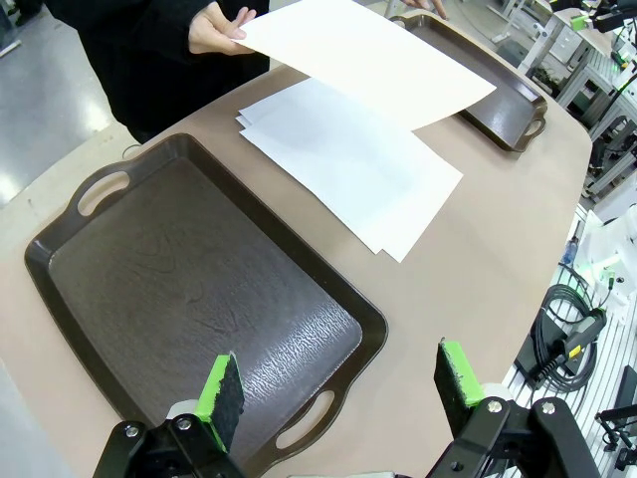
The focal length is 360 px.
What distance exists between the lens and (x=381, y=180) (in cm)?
51.6

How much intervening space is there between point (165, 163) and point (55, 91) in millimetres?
1858

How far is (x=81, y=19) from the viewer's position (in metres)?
0.350

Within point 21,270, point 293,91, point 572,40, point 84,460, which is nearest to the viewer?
point 84,460

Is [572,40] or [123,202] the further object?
[572,40]

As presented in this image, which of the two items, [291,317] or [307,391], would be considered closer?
[307,391]

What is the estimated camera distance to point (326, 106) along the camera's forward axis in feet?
1.846

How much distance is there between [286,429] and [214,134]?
1.324 feet

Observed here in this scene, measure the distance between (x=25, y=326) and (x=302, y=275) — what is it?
36.0cm

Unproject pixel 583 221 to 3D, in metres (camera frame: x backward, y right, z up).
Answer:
(-0.773, 0.704, 0.061)

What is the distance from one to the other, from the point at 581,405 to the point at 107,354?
0.841 m

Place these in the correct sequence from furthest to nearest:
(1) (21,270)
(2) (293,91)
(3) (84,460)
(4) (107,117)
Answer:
(4) (107,117)
(2) (293,91)
(1) (21,270)
(3) (84,460)

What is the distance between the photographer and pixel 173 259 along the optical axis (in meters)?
0.403

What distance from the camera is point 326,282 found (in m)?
0.419

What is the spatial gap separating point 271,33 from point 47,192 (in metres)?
1.536

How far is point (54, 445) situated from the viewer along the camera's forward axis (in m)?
0.283

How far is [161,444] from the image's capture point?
0.286ft

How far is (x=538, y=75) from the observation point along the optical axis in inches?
86.79

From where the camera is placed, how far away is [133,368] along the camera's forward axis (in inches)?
13.42

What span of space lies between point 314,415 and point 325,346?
0.080 meters

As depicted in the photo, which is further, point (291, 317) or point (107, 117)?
point (107, 117)

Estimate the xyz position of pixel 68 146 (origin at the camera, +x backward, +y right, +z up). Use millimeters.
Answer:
(-1415, -1216, 475)

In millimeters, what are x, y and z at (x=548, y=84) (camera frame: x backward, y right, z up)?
(-2211, 1802, 1250)
